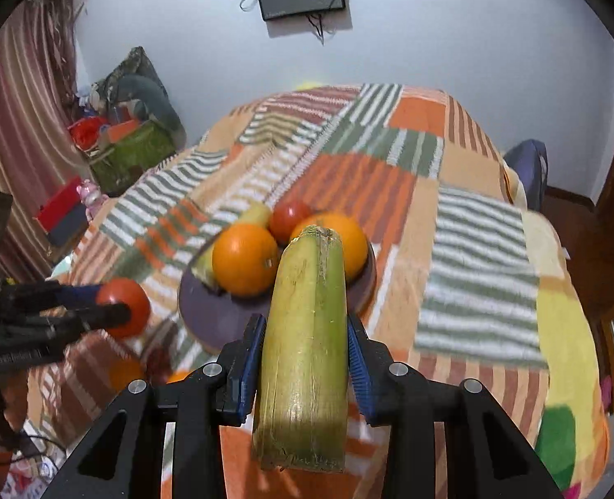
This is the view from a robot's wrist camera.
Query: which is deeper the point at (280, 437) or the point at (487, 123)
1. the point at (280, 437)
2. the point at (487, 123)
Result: 2. the point at (487, 123)
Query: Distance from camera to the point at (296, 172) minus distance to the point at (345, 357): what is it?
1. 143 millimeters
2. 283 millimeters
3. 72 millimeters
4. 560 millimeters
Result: 2. 283 millimeters
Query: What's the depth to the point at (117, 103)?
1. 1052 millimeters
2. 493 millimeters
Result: 1. 1052 millimeters
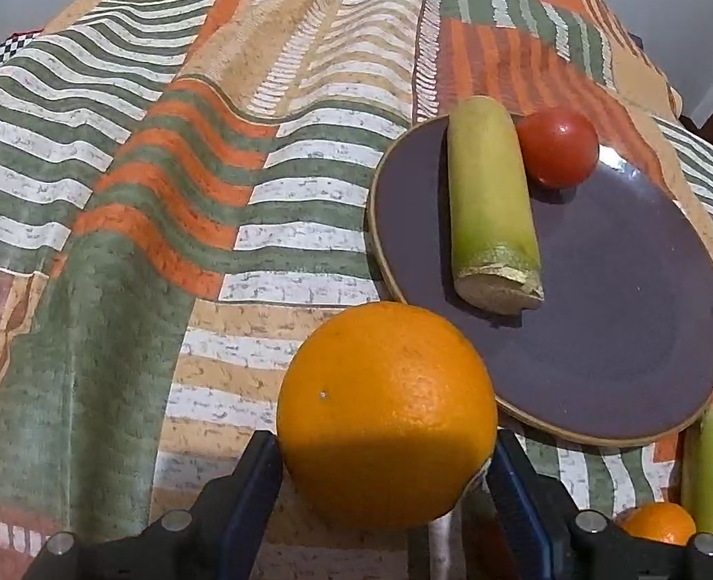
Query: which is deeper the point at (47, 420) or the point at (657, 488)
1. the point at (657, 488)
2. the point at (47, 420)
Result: 1. the point at (657, 488)
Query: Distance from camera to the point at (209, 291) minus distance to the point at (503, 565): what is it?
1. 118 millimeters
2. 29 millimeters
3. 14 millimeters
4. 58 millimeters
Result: 4. 58 millimeters
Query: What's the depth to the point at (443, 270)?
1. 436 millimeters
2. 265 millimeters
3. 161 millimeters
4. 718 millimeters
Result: 3. 161 millimeters
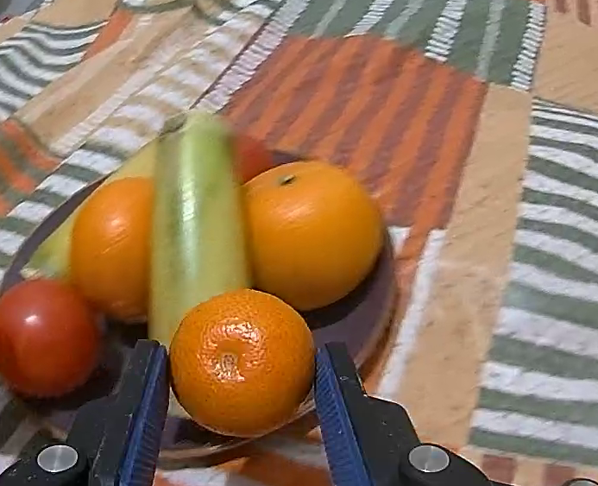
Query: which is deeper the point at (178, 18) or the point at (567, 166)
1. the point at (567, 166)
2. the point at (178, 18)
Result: 2. the point at (178, 18)
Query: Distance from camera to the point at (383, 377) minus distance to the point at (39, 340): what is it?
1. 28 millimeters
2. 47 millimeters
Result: 1. 28 millimeters
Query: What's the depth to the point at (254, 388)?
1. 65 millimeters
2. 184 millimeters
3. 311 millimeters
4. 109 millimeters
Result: 4. 109 millimeters
